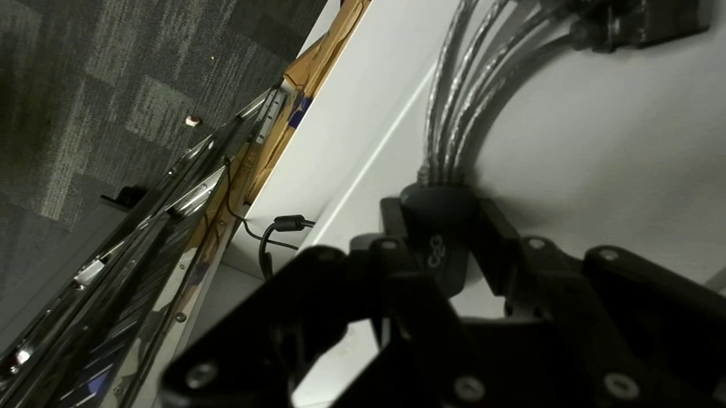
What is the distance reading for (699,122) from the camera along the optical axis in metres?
0.15

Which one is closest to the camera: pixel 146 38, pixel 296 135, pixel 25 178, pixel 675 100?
pixel 675 100

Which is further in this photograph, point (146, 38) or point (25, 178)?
point (25, 178)

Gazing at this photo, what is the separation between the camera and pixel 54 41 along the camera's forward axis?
4.372ft

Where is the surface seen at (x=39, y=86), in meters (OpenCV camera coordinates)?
(-1.084, -0.396, 1.388)

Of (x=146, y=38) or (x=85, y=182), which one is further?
(x=85, y=182)

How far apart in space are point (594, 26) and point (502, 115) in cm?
3.9

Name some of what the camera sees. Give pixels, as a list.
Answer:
- extension cables (454, 130)

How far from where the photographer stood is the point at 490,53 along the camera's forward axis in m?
0.14

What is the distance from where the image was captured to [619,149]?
15.8 centimetres

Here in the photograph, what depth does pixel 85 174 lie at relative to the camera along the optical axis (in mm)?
1532

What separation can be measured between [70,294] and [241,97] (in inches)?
35.97

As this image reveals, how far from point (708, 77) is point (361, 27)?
0.33 m

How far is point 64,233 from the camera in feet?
5.34

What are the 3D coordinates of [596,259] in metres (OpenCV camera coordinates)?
(0.066, 0.015, 0.119)

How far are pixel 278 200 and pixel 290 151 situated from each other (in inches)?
2.50

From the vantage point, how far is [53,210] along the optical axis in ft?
5.20

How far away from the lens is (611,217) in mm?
173
